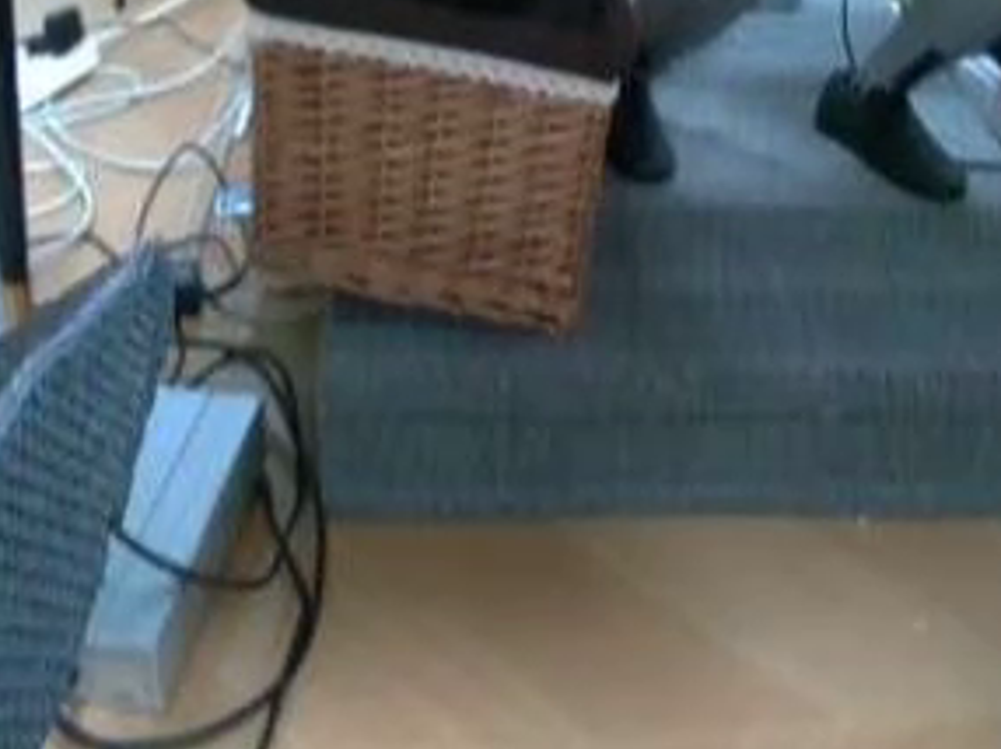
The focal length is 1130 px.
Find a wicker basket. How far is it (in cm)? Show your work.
Location: (428, 173)
Opposite edges: (257, 147), (594, 208)
Size in the image = sqrt((594 - 257)^2 + (208 - 147)^2) = 342 px
Physical size ≈ 28.6 cm
Depth = focal length * physical size / size in the image = 1130 * 28.6 / 342 = 94.5 cm
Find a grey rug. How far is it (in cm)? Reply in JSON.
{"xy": [810, 344], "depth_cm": 101.5}
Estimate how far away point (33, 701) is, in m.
0.094
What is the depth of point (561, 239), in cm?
97.3
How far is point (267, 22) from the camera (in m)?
0.894
